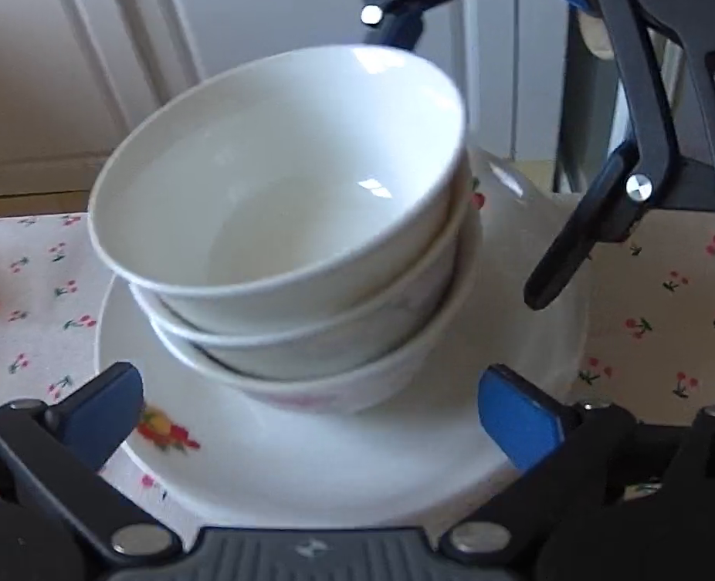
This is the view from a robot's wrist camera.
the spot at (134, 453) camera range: 168 millimetres
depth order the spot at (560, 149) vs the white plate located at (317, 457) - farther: the spot at (560, 149)
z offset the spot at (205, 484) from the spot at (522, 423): 44 millimetres
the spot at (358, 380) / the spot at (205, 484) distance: 63 millimetres
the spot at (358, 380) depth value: 148 millimetres
